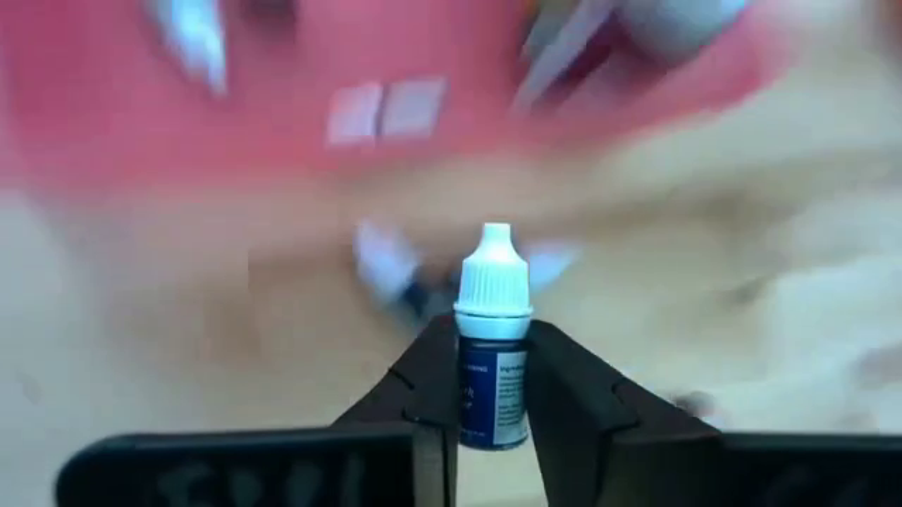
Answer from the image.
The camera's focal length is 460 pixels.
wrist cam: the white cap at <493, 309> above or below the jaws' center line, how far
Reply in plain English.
Moving 15 millimeters up aligns it.
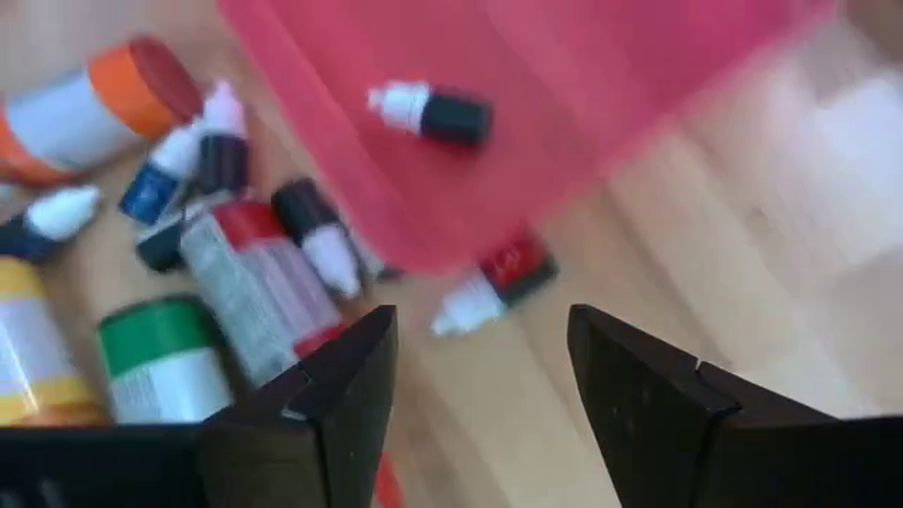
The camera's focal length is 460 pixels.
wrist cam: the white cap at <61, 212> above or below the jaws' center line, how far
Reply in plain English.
Moving 6 millimeters up aligns it.
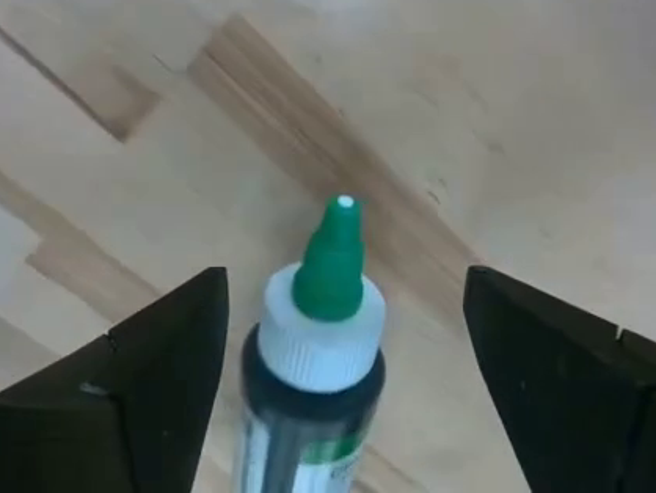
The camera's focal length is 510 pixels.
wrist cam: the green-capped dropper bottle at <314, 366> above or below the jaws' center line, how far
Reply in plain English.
Moving 11 millimeters down aligns it.
